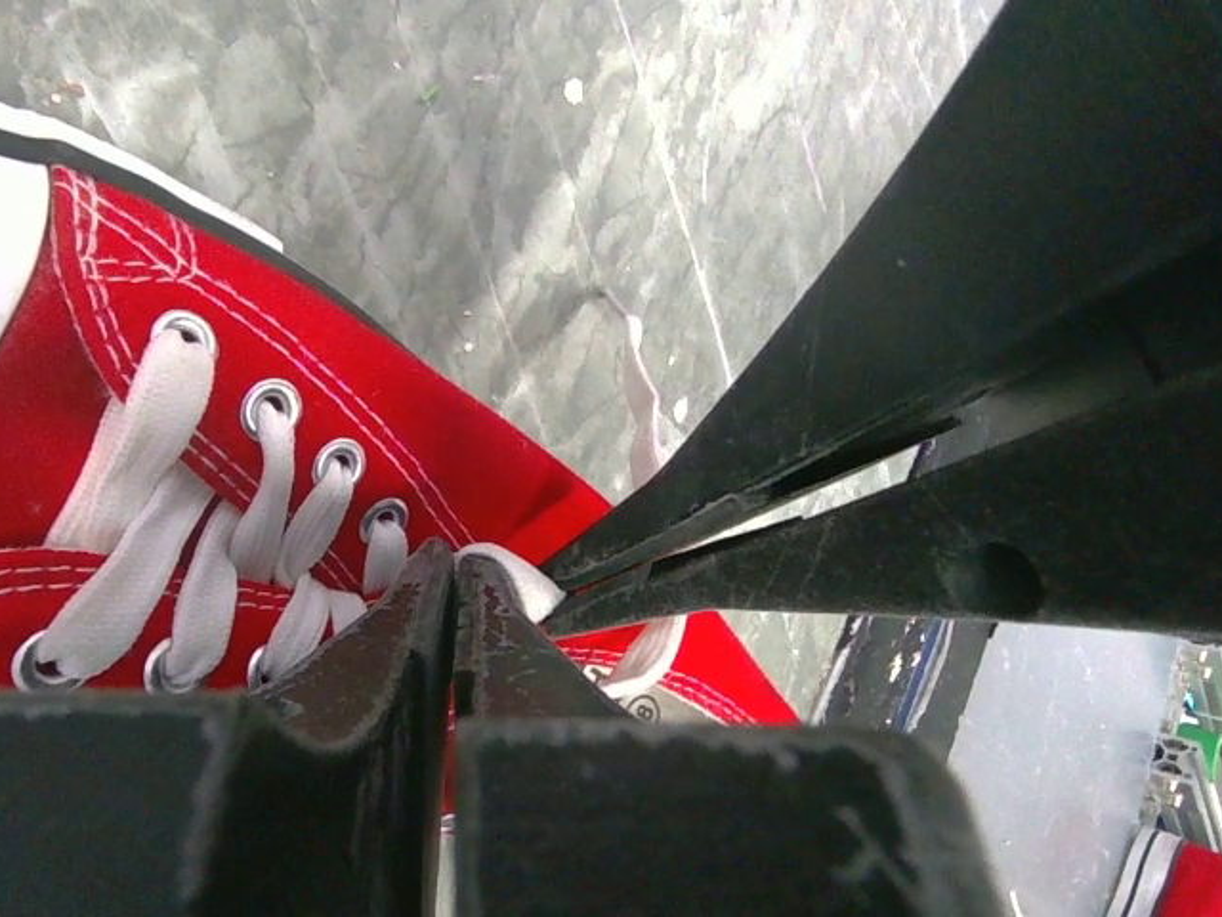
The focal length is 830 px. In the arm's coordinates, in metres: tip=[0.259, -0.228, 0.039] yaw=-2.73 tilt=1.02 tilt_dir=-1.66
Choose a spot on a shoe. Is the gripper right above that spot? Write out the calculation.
Shoe: at (81, 463)
Spot straight below the gripper: (458, 560)
Offset right in the picture ≈ -0.063 m
Offset up in the picture ≈ 0.019 m
Picture right, in the arm's axes = (cos(yaw), sin(yaw)) = (cos(-2.73), sin(-2.73)) = (-0.916, -0.400)
Picture up, in the arm's axes = (-sin(yaw), cos(yaw)) = (0.400, -0.916)
Move = offset right × picture right + offset up × picture up = -0.063 × (-0.916, -0.400) + 0.019 × (0.400, -0.916) = (0.065, 0.008) m
New position = tip + move = (0.259, -0.228) + (0.065, 0.008) = (0.324, -0.220) m
Distance to move = √(0.065² + 0.008²) = 0.065 m
Lined up (within 0.02 m)? 0.065 ≥ 0.02, so no
